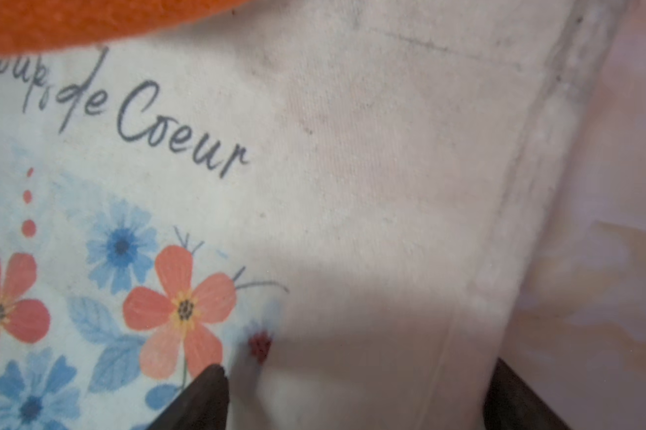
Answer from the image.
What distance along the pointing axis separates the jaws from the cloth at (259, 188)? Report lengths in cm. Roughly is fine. ~3 centimeters
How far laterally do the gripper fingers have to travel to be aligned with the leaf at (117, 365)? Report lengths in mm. 79 millimeters left
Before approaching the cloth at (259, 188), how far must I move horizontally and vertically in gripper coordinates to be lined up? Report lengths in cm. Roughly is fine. 3 centimeters left and 4 centimeters up
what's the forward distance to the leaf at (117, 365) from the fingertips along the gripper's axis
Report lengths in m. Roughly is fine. ~0.01 meters
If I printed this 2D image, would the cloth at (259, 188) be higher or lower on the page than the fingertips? higher
